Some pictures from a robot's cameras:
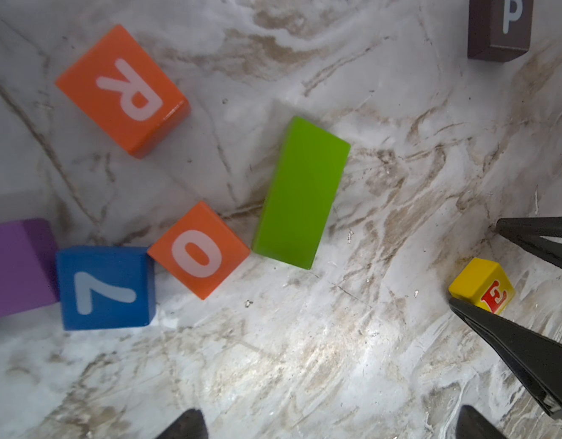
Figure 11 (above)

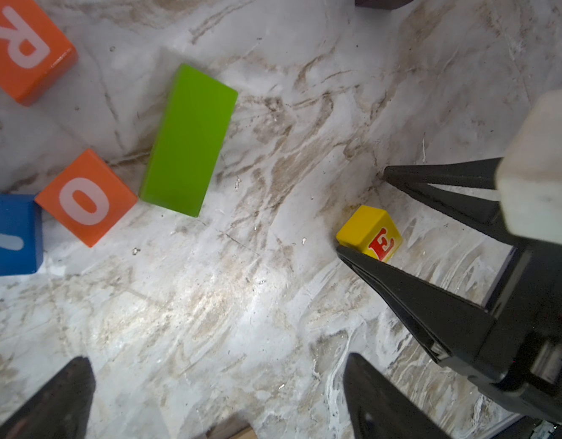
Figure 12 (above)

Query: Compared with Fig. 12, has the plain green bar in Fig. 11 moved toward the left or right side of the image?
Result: right
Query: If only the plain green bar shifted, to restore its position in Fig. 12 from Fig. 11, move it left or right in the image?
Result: left
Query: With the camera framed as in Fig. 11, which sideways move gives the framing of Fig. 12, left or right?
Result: right
